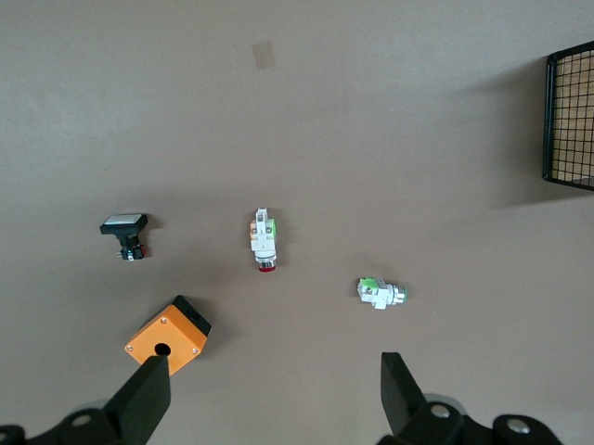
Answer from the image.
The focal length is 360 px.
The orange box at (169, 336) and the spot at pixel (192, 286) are 8.0 centimeters apart.
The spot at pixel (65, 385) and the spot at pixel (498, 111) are 75.3 centimeters apart.
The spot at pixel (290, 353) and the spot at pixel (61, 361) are 35.6 centimeters apart.
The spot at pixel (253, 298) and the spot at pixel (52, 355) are 33.0 centimeters apart.
